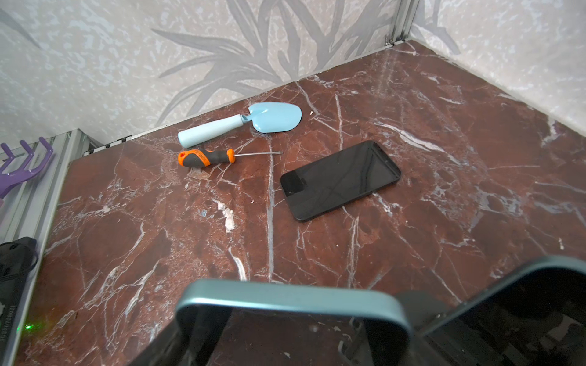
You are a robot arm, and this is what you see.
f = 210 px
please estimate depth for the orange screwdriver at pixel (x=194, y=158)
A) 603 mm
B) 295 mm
B)
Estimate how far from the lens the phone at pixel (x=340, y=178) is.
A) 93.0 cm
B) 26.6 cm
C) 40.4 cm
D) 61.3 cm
B)
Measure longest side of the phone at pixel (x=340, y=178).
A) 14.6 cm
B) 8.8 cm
A)
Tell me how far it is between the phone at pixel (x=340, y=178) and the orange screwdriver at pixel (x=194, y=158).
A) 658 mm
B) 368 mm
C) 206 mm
C)
